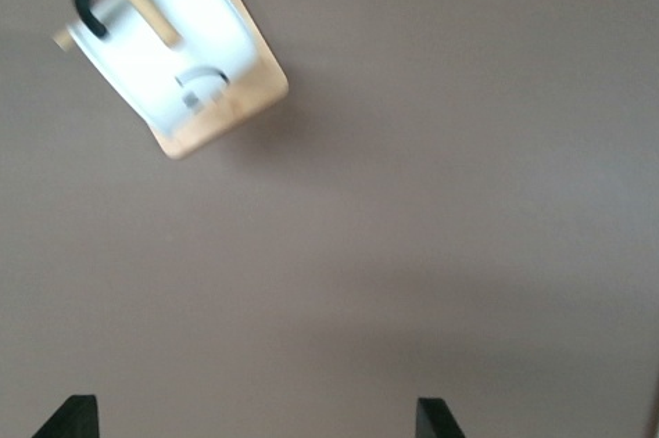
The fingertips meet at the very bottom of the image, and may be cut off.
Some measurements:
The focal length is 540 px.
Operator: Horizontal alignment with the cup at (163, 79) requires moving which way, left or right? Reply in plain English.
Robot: The cup at (163, 79) lies to the gripper's left.
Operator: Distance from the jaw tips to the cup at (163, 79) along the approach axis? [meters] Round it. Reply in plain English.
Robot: Along where the gripper points, the separation between its tips and the cup at (163, 79) is 0.18 m.
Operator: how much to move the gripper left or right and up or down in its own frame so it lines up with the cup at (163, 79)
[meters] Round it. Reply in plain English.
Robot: The in-plane displacement from the gripper axis to the cup at (163, 79) amounts to 0.07 m to the left and 0.14 m up.
